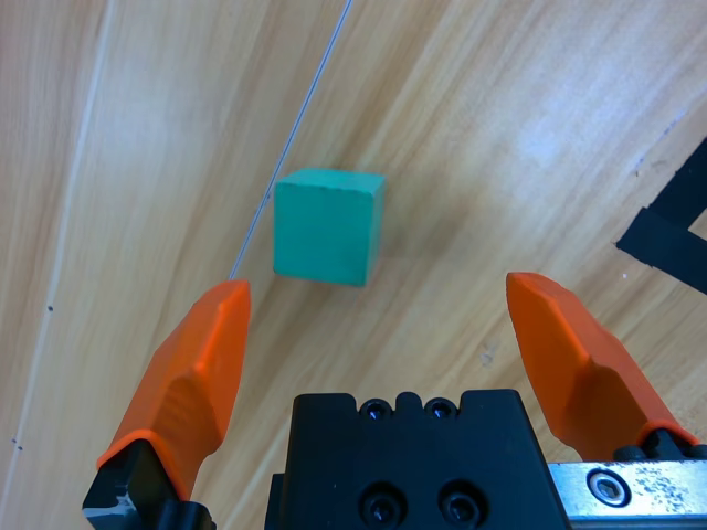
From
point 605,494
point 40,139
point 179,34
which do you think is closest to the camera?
point 605,494

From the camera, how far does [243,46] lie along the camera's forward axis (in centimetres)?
19.4

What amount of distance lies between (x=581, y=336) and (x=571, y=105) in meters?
0.12

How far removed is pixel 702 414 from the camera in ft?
0.71

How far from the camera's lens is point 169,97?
0.21 m

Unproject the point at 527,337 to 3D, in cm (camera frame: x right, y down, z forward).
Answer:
(5.0, 2.0, 12.5)

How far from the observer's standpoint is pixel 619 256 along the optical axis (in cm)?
19.6

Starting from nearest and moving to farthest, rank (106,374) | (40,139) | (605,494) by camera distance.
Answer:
(605,494)
(40,139)
(106,374)

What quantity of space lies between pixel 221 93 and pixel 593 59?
0.16 m

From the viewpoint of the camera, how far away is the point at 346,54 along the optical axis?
0.615 ft

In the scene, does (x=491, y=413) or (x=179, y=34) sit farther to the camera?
(x=179, y=34)

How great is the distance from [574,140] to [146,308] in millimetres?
241

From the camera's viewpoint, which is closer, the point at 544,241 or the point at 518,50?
the point at 518,50

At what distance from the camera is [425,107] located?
0.19m

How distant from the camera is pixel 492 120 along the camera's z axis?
0.611 ft

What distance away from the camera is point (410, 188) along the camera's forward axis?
0.20 meters

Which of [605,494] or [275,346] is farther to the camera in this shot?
[275,346]

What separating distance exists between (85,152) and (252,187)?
0.09m

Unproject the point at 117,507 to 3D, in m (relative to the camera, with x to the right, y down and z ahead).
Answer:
(-0.038, 0.039, 0.070)

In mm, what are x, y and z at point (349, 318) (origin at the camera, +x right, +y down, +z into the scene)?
(-2, 27, 233)

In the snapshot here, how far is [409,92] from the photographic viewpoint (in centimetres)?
18.8

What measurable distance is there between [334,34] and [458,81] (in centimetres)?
5.7

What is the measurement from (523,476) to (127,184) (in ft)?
0.76
